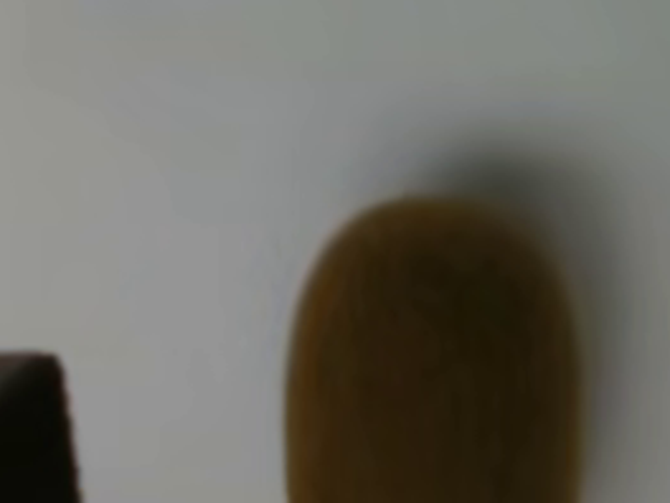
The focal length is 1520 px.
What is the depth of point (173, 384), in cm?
31.0
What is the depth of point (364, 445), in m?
0.260
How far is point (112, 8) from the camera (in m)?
0.306
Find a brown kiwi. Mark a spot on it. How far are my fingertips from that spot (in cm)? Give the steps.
Where the fingertips would meet: pixel (620, 424), depth ≈ 12.0 cm
Brown kiwi: pixel (432, 415), depth ≈ 25.7 cm
Forward = object depth - fingertip depth = 25.7 - 12.0 = 13.7 cm
Right of the fingertips ≈ -2.6 cm
Down from the fingertips ≈ 3.3 cm
Distance = √(forward² + right² + down²) = √(13.7² + (-2.6)² + 3.3²) = 14.3 cm
